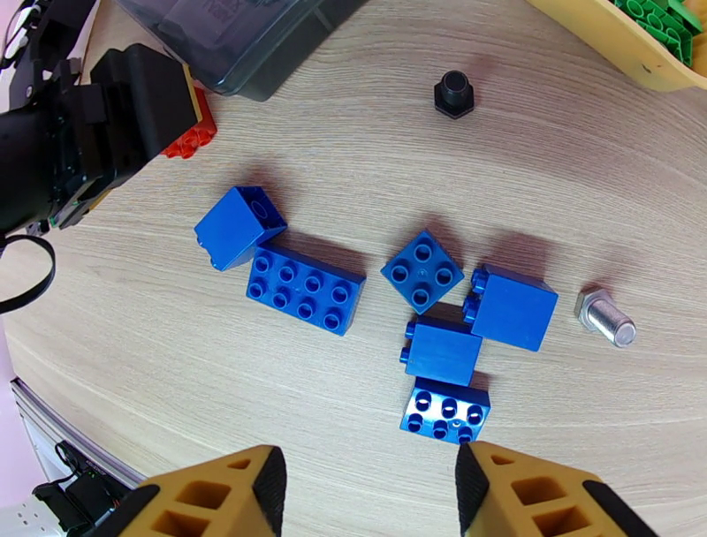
1. Compared with panning right, does panning the camera left carry less or more chance of the yellow bin at <600, 30> blocking the middle of the view?
Less.
2. Measured horizontally, which side edge of the photo is a longer distance from the yellow bin at <600, 30>: right or left?
Left.
